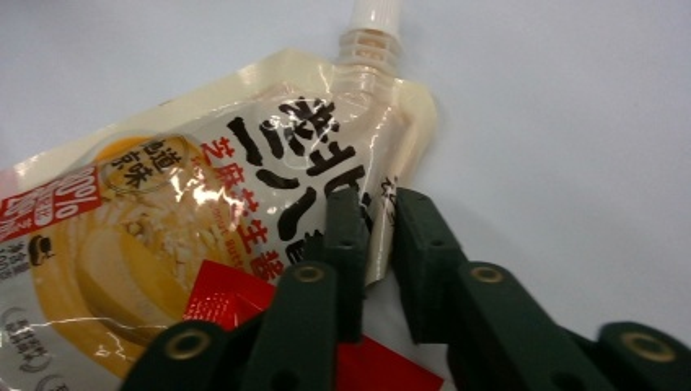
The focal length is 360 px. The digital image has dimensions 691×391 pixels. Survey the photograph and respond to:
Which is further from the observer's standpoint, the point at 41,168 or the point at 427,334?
the point at 41,168

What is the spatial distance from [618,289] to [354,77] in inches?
4.12

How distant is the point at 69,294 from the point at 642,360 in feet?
0.389

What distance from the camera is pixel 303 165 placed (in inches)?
4.35

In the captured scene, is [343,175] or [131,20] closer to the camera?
[343,175]

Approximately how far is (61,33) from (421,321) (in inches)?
6.97

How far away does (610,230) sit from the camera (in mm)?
111

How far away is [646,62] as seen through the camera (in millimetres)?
132

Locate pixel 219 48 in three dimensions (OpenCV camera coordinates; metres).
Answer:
(-0.050, -0.058, 0.140)

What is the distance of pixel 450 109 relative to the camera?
0.418 feet

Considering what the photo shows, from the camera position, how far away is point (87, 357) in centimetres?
8.8

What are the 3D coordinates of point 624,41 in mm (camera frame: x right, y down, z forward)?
(108, -59, 135)

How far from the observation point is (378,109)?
118 millimetres

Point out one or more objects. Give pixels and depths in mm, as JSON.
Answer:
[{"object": "cream spouted pouch", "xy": [202, 212], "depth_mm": 98}]

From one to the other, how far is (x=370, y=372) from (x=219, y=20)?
14.2cm

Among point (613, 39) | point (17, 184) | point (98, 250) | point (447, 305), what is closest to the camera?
point (447, 305)

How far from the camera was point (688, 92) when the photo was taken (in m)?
0.127

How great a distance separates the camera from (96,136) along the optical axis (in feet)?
0.420
